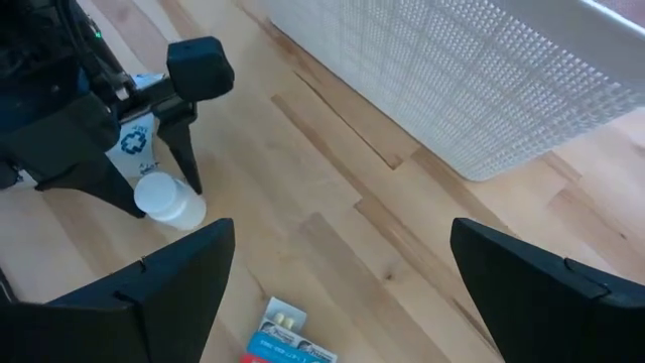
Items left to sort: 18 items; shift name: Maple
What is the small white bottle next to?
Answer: It is next to the black gripper on the left.
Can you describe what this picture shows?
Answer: A view from a gripper camera shows a wooden surface with a white woven-look basket, a small white bottle, a small package at the bottom edge and another black robotic gripper on the left.
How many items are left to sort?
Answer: 18 items
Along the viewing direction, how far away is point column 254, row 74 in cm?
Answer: ~38.3 cm
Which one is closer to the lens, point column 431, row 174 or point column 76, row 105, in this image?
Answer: point column 76, row 105
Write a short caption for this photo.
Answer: Robot grippers at work over a wooden surface beside a white basket.
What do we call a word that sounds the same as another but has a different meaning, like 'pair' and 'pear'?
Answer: It is called a homophone.
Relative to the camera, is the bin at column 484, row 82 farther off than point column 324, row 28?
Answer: no
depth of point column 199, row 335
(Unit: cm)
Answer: ~8.2 cm
